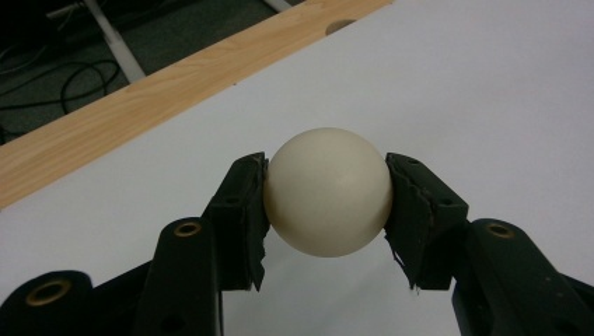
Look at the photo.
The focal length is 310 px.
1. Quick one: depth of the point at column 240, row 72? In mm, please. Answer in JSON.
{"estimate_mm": 314}
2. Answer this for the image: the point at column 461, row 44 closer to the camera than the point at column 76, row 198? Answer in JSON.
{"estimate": false}
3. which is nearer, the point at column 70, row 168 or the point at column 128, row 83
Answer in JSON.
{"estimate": "point at column 70, row 168"}
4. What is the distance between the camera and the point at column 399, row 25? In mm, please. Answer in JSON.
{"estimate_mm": 306}
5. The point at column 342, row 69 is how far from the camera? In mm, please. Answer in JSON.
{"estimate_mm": 276}
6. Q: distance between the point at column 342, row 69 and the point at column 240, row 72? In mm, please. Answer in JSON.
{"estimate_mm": 108}
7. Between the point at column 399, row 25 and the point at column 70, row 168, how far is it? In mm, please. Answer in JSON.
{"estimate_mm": 335}
